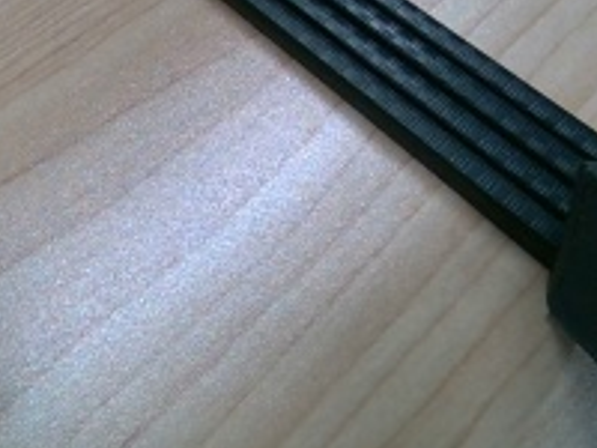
the strip seen at (338, 22) camera range = 4.4 inches.
the point at (574, 318) distance from lens = 3.7 inches.
range to the point at (311, 189) = 4.1 inches.
front-most of the point at (82, 380), the point at (317, 109) = The point at (82, 380).
lens-to-point at (243, 350) distance = 3.7 inches.
distance camera to the point at (147, 392) = 3.5 inches.
